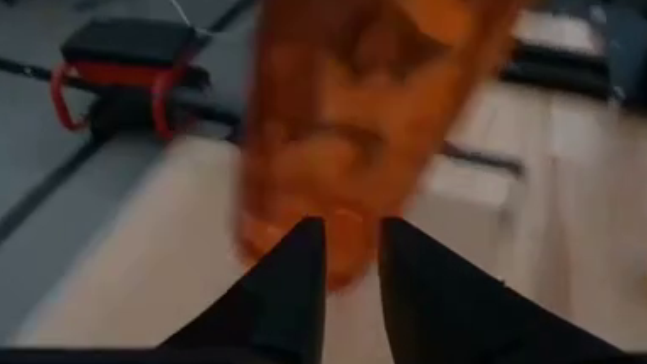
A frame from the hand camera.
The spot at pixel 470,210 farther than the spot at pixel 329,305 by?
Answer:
0.042 m
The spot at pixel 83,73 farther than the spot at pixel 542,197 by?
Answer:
1.236 m
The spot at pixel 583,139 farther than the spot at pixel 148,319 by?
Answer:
0.321 m
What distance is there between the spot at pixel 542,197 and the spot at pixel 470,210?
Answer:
0.247 m
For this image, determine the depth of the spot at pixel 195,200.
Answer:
0.301 m
